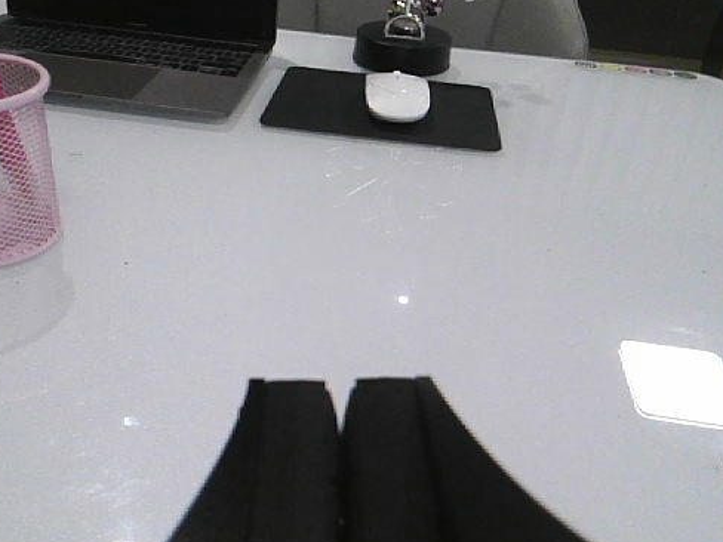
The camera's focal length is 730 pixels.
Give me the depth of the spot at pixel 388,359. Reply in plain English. Its depth is about 37.9 cm.
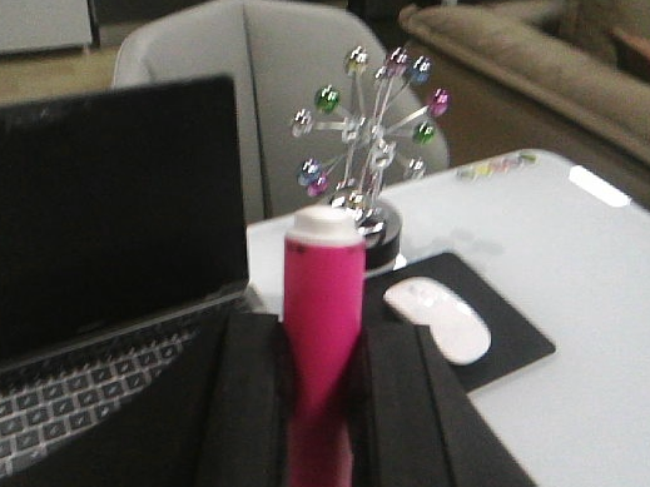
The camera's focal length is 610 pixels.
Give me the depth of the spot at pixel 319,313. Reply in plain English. Its depth is about 10.4 cm.
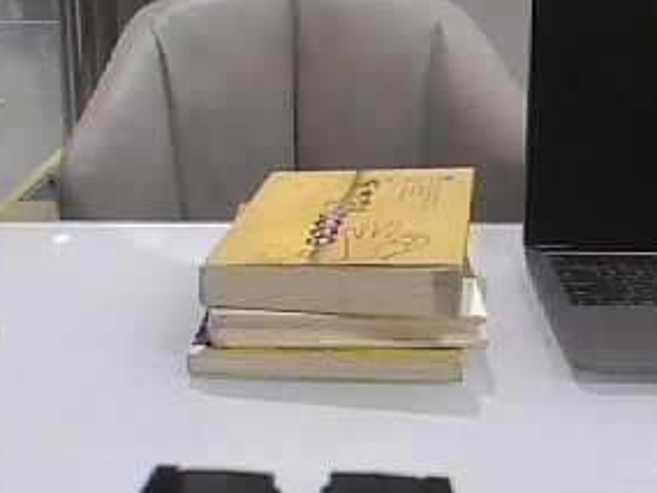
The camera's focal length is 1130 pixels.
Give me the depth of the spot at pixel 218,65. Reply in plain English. Its depth is about 115.5 cm.
